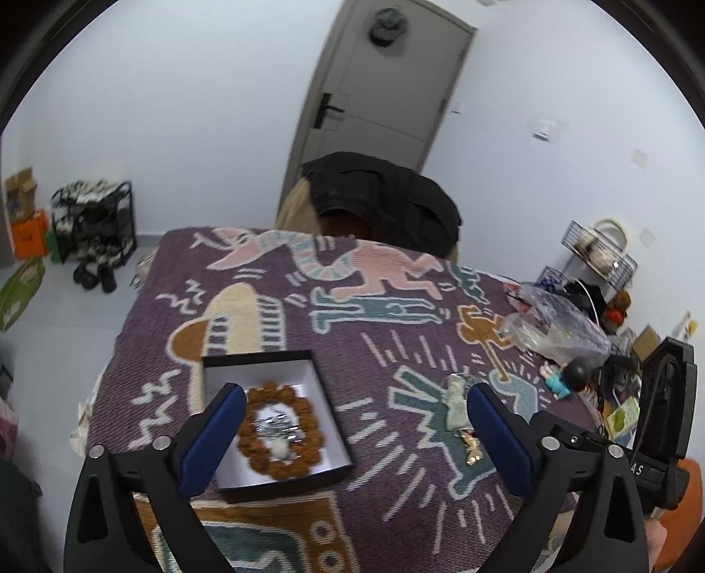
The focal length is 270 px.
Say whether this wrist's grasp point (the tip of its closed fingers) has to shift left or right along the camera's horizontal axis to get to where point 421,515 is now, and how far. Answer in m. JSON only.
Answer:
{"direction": "right", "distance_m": 0.063}

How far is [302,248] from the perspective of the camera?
472 mm

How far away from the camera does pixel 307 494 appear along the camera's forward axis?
191mm

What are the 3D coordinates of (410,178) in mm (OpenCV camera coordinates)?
(162, -378, 726)

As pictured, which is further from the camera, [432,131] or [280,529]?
[432,131]

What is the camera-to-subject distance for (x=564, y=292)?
0.525 meters

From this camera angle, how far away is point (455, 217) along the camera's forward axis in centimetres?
76.4

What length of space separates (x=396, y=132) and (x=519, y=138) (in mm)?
807

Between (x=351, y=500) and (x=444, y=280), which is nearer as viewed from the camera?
(x=351, y=500)

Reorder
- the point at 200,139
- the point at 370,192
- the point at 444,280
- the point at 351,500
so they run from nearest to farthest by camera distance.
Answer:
the point at 351,500 < the point at 444,280 < the point at 370,192 < the point at 200,139

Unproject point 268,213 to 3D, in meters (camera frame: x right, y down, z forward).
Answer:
(-0.559, -0.602, 1.624)

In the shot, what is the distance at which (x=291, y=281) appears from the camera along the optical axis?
1.354 feet

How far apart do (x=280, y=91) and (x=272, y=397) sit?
1.593 m

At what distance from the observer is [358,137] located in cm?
143.9

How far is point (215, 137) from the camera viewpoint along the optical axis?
118.1cm

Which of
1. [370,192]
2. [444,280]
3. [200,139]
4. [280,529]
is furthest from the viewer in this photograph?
[200,139]

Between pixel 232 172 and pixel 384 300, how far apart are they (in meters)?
1.444

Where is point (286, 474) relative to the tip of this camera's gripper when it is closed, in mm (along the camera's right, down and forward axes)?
(-55, 101, 55)

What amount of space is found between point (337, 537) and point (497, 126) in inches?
64.14

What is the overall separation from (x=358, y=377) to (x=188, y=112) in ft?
5.438

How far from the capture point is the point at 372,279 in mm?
488

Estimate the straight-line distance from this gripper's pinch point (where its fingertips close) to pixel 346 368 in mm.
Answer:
191

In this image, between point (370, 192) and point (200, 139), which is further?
point (200, 139)

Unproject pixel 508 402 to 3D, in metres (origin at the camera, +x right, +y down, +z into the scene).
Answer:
(0.233, 0.145, 0.346)

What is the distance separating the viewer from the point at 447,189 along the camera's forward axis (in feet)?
4.783

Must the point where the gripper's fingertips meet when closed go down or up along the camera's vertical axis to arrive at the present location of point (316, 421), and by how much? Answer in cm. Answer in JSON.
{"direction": "down", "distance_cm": 6.8}

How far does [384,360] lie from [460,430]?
0.133 metres
